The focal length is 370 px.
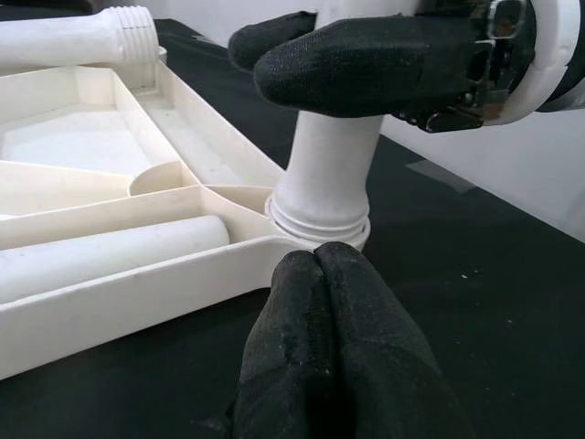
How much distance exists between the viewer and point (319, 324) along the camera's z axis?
0.217ft

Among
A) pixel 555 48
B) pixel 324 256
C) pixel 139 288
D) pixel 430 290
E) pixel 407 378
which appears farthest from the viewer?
pixel 430 290

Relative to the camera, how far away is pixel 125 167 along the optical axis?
269 millimetres

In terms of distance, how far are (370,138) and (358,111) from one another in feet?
0.156

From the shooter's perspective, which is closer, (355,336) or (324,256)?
(355,336)

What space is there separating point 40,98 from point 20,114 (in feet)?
0.069

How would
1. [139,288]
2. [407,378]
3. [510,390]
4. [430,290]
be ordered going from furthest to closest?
[430,290]
[510,390]
[139,288]
[407,378]

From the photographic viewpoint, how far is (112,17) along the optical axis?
325mm

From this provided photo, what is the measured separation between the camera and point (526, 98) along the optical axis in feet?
0.442

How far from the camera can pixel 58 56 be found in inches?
12.34

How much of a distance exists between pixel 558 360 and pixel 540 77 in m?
0.156

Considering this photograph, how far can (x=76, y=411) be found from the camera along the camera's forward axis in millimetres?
146

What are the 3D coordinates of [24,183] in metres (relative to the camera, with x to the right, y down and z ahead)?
(-0.147, -0.022, 0.202)

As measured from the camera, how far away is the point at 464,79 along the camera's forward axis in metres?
0.119

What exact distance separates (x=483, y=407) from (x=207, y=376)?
12.8 cm

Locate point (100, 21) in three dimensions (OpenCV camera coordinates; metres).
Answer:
(-0.170, -0.176, 0.324)

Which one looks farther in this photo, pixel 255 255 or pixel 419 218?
pixel 419 218

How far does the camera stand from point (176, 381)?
0.161 meters

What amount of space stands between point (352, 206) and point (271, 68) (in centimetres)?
8.6

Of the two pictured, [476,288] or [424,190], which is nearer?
[476,288]

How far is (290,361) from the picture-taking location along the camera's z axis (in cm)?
5.9

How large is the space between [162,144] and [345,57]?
17.4 cm

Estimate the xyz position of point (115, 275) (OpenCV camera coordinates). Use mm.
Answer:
(-69, 20, 144)
